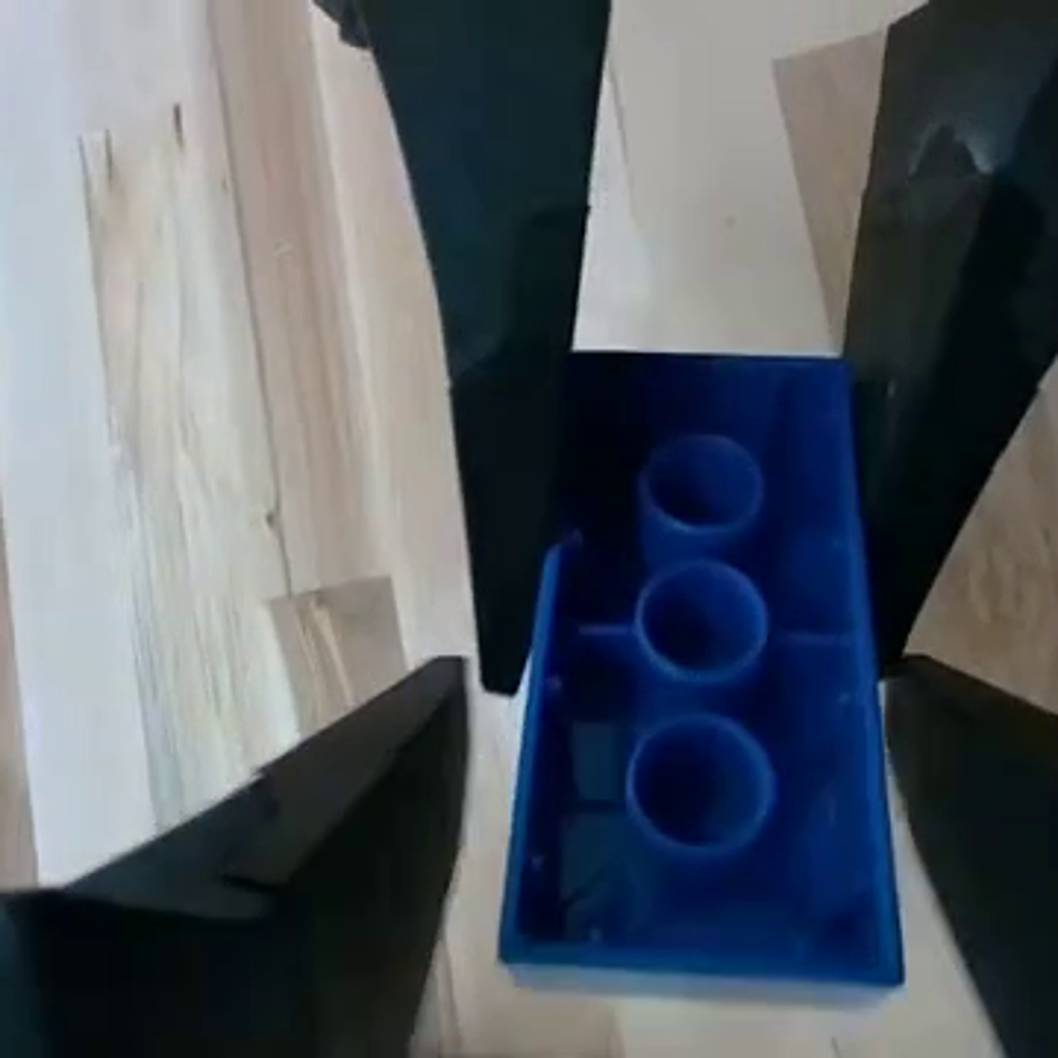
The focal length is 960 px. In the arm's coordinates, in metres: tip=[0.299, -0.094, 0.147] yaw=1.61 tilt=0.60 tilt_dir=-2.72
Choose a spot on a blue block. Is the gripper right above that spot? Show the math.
Blue block: pixel (697, 706)
Going straight down, the gripper lands at: (675, 703)
Offset right in the image ≈ 0.005 m
Offset up in the image ≈ 0.000 m
Image right, in the arm's axes = (cos(yaw), sin(yaw)) = (cos(1.61), sin(1.61)) = (-0.039, 0.999)
Image up, in the arm's axes = (-sin(yaw), cos(yaw)) = (-0.999, -0.039)
Move = offset right × image right + offset up × image up = 0.005 × (-0.039, 0.999) + 0.000 × (-0.999, -0.039) = (0.000, 0.005) m
Target = tip + move = (0.299, -0.094) + (0.000, 0.005) = (0.299, -0.089) m
Length of the move = √(0.000² + 0.005²) = 0.005 m
Lined up (within 0.02 m)? 0.005 < 0.02, so yes
